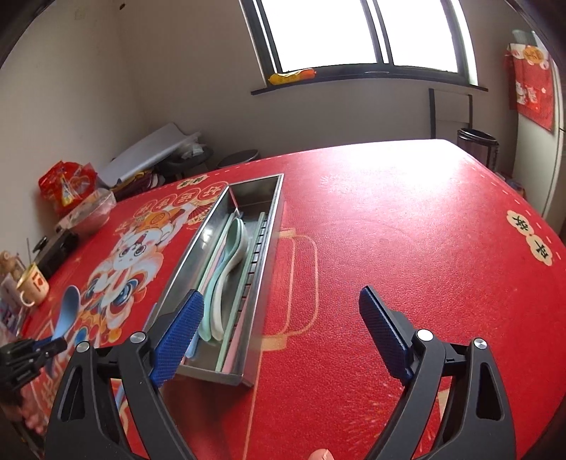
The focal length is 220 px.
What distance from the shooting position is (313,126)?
43.25 inches

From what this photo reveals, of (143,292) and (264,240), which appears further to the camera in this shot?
(143,292)

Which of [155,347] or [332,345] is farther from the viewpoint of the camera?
[332,345]

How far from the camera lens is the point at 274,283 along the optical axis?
0.695 feet

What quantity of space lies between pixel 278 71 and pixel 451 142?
45.76 inches

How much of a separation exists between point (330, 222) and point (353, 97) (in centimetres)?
106.4

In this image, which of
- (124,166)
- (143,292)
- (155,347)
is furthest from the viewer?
(124,166)

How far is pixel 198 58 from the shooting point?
0.884 metres

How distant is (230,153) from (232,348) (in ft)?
4.132

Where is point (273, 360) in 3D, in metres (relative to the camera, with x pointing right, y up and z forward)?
(-0.004, -0.096, 0.149)

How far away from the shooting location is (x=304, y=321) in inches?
6.71

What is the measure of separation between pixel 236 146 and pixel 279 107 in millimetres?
346

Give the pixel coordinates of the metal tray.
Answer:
(248,380)

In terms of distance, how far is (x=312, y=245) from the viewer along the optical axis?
9.56 inches

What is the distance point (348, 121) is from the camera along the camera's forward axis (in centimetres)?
104.9

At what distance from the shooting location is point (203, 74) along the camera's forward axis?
37.36 inches

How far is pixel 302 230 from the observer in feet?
0.881

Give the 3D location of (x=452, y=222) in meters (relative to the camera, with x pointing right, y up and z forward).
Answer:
(0.215, 0.016, 0.208)
